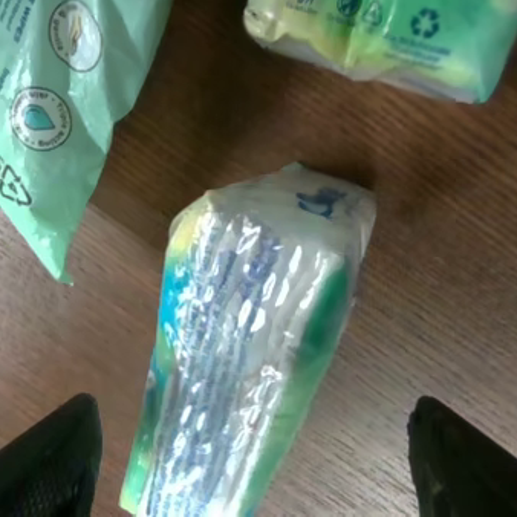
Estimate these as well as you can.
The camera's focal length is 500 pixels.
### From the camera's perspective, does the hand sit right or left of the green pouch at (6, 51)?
right

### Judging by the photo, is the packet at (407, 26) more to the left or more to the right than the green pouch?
right

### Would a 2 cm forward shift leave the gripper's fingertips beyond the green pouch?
no

